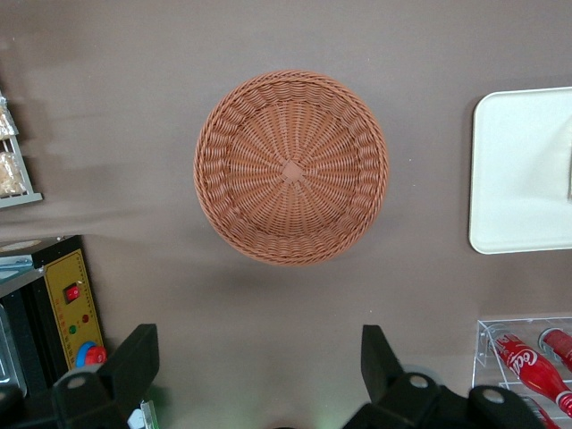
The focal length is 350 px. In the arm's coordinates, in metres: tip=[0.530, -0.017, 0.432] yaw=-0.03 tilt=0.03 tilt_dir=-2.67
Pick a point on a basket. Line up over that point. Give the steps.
Basket: pixel (291, 167)
Spot straight below the gripper: (285, 205)
Gap right in the image ≈ 0.011 m
Gap up in the image ≈ 0.063 m
Image right, in the arm's axes = (cos(yaw), sin(yaw)) = (cos(-0.03), sin(-0.03)) = (1.000, -0.030)
Image up, in the arm's axes = (-sin(yaw), cos(yaw)) = (0.030, 1.000)
Move = gap right * image right + gap up * image up = 0.011 * (1.000, -0.030) + 0.063 * (0.030, 1.000) = (0.013, 0.063) m
Goal = tip + move = (0.530, -0.017) + (0.013, 0.063) = (0.543, 0.046) m
Length of the move = sqrt(0.013^2 + 0.063^2) = 0.064 m
Lined up before moving (within 0.02 m)? 0.064 >= 0.02, so no
